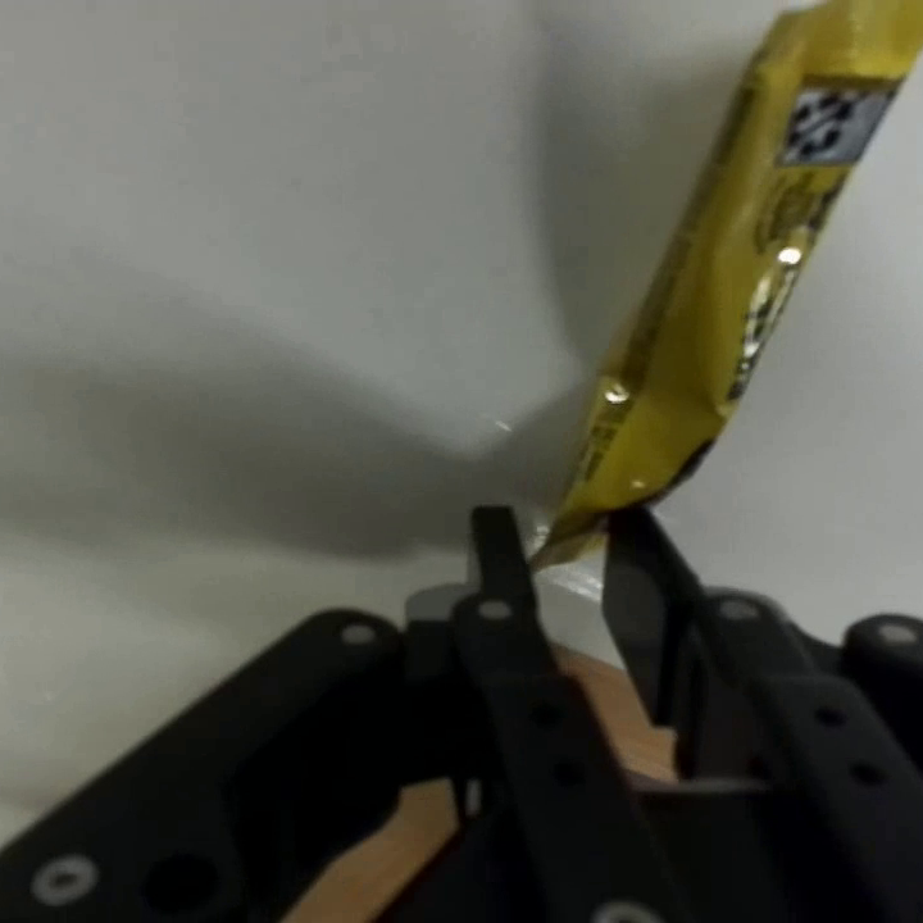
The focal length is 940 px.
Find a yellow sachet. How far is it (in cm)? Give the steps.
Position in the image: (717, 296)
Edges: (672, 240), (785, 303)
Size in pixels = √((785 − 672)² + (303 − 240)²) = 129 px
Real size ≈ 1.9 cm
Distance = focal length × real size / size in pixels = 940 × 1.9 / 129 = 13.8 cm
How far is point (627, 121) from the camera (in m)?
0.13
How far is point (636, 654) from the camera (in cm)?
15.0
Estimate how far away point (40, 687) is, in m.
0.20
